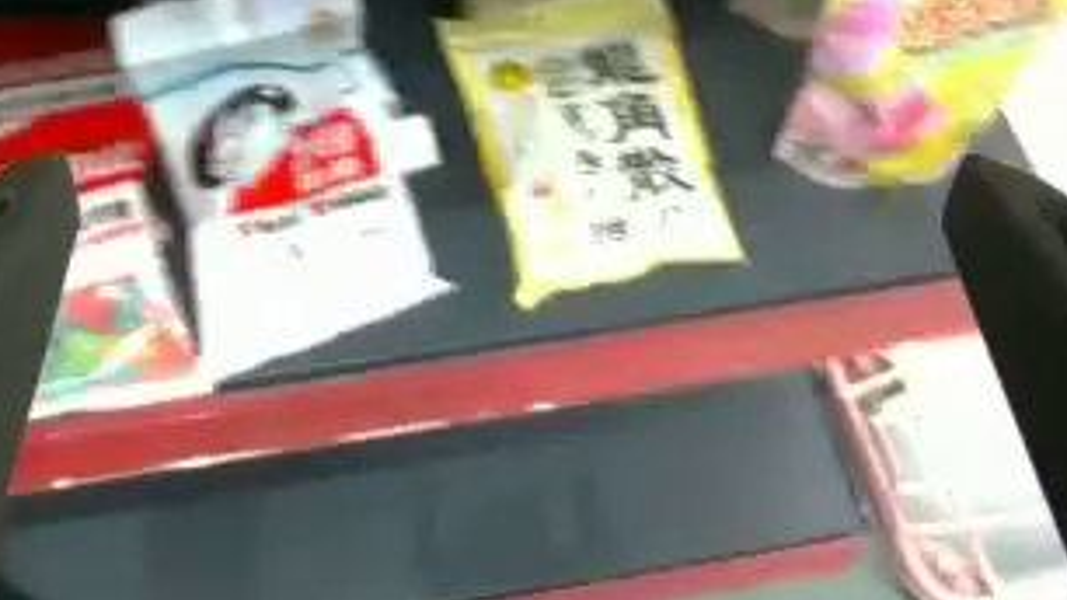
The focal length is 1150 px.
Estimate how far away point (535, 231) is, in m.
0.64
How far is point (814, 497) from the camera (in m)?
1.00
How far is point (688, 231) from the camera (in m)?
0.66
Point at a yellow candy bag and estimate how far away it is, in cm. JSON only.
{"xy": [566, 68], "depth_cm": 69.1}
